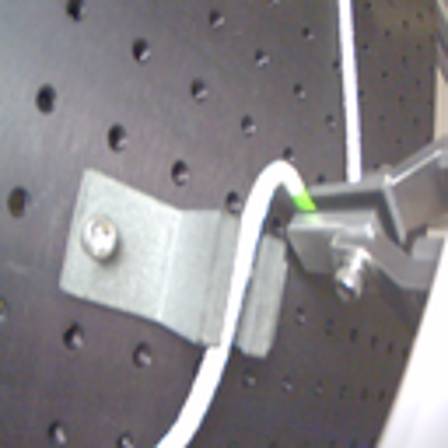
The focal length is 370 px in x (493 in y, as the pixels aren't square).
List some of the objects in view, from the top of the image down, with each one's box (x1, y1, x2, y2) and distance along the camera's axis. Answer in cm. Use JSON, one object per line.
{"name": "white cable", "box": [340, 0, 360, 182], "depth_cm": 18.1}
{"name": "metal bracket", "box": [60, 172, 287, 357], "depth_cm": 11.1}
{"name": "silver screw", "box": [80, 217, 119, 262], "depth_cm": 10.2}

